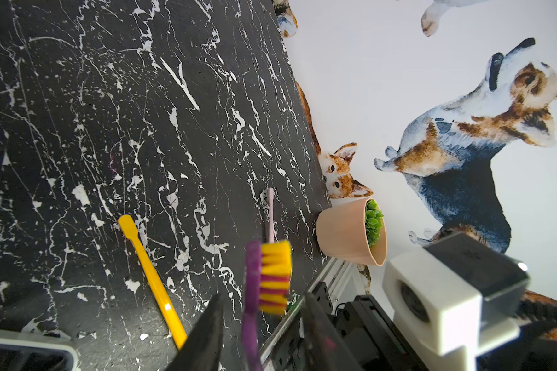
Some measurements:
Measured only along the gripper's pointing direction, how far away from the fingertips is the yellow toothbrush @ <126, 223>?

about 4.9 inches

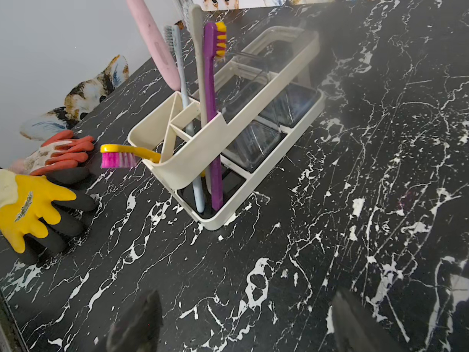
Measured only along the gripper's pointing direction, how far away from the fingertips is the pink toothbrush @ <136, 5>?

about 6.0 inches

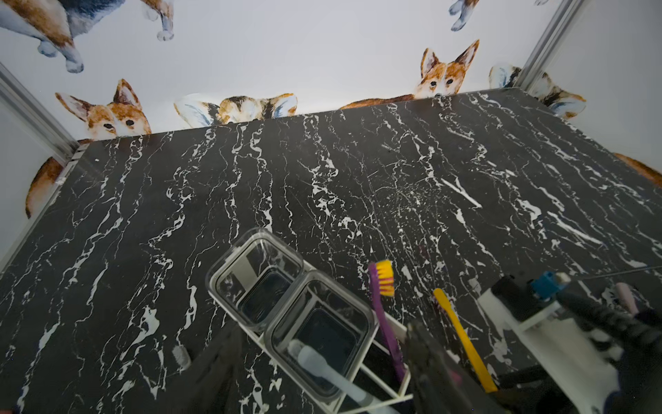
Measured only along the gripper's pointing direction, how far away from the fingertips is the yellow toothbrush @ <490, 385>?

about 2.8 inches

